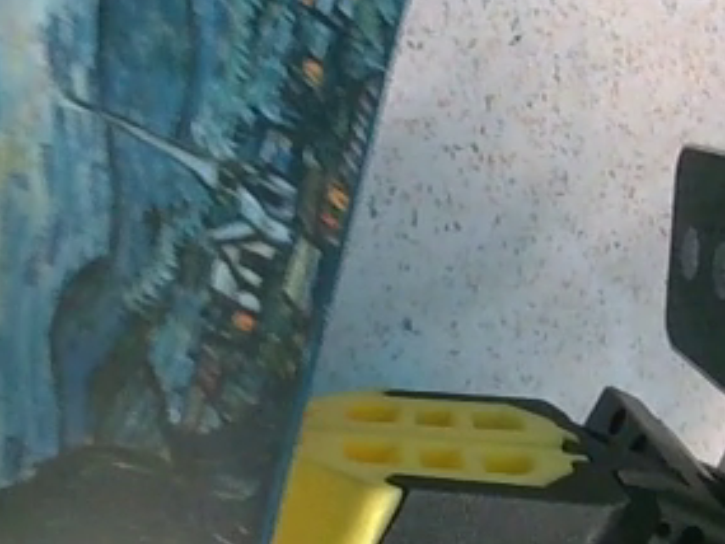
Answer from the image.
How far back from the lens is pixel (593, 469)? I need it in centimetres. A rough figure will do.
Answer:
17 centimetres.
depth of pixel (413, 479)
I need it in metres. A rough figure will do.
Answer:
0.16 metres.
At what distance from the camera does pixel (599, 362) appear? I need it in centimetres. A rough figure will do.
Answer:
33 centimetres.
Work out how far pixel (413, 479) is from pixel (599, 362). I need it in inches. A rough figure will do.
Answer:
7 inches.
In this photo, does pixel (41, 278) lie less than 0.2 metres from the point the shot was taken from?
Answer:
Yes.
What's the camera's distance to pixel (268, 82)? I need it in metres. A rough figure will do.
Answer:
0.11 metres.
